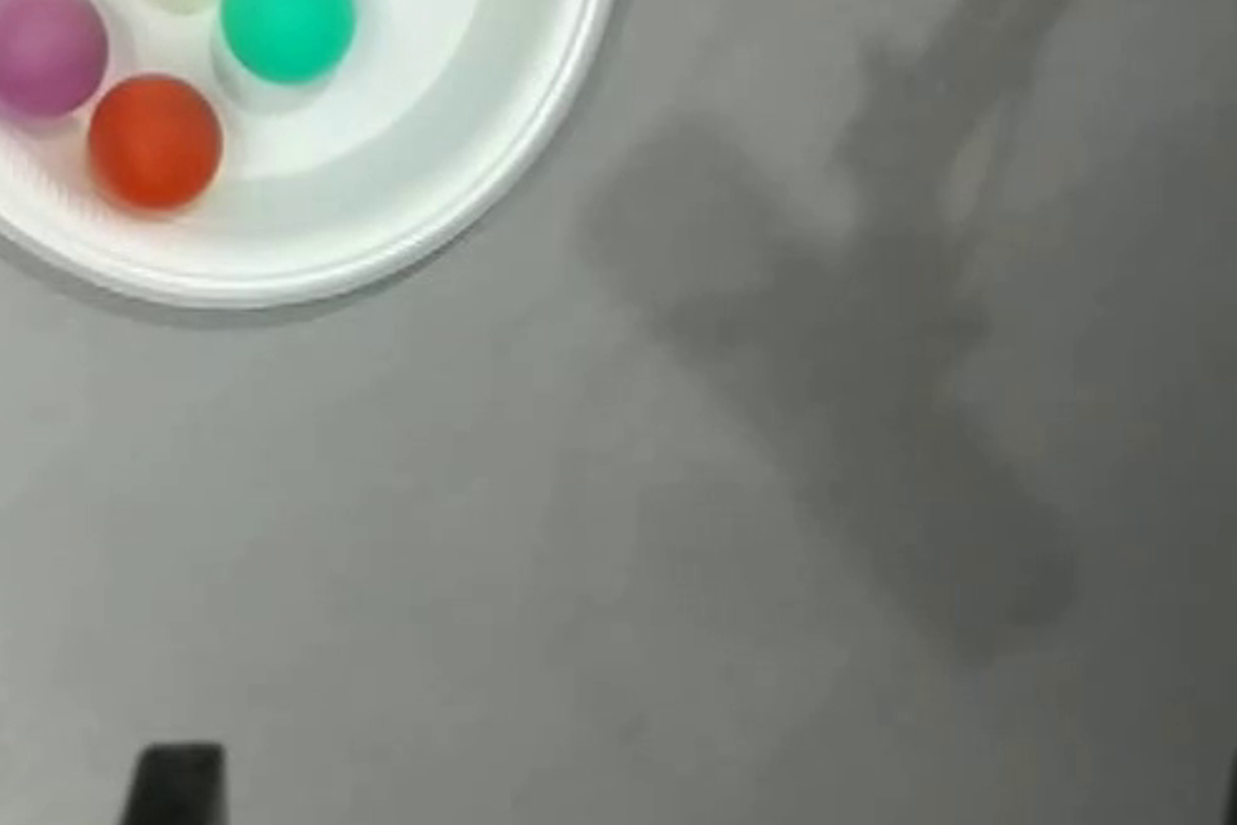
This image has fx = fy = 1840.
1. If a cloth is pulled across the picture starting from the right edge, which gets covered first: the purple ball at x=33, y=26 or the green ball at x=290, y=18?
The green ball
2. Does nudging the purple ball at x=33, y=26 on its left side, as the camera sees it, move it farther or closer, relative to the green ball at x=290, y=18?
Closer
